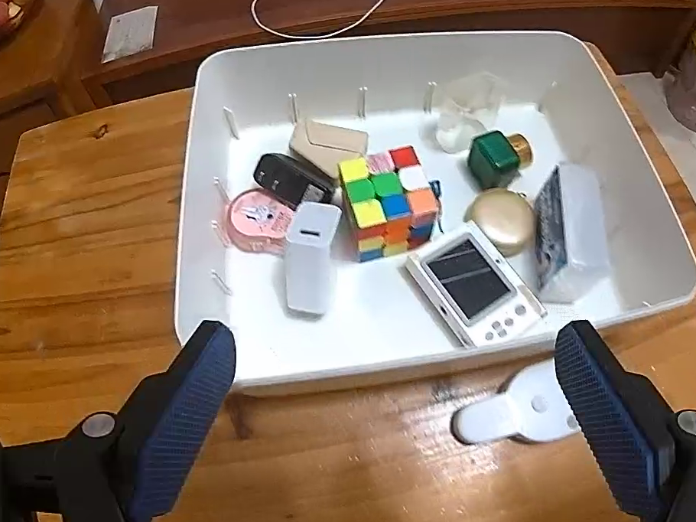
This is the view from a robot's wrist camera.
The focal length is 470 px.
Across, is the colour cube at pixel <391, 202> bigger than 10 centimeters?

nope

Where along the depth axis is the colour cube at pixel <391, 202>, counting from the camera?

30.0 centimeters

